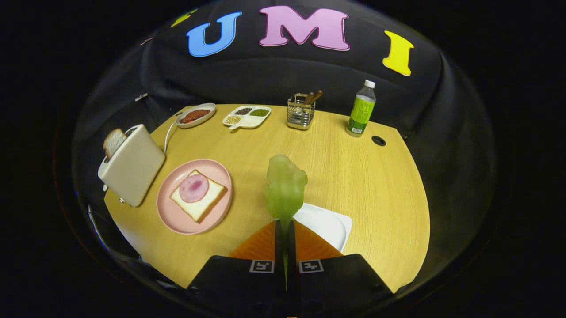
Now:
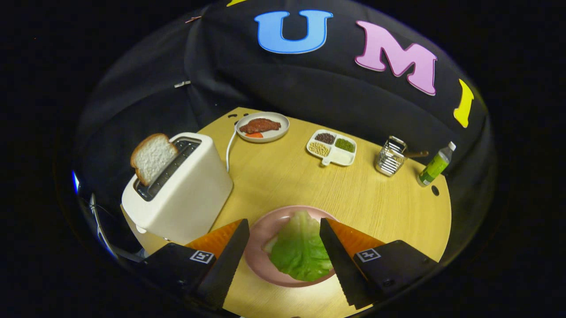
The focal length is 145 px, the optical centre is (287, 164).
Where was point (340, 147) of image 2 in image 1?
[253, 115]
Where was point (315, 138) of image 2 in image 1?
[235, 113]
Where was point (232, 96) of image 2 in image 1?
[182, 99]
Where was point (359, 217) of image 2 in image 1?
[257, 166]
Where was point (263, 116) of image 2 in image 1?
[198, 108]
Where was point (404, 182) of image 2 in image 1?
[325, 133]
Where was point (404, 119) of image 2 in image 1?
[322, 78]
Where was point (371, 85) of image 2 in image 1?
[278, 57]
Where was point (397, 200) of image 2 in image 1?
[311, 149]
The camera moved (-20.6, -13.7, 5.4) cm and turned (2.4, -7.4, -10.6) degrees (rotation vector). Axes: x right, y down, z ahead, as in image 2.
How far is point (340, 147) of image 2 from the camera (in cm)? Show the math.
Same point in image 1: (253, 115)
Lens distortion: too large to triangulate
Estimated depth ≈ 47.7 cm
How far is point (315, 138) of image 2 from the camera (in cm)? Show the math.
Same point in image 1: (235, 113)
Lens distortion: too large to triangulate
Estimated depth ≈ 51.7 cm
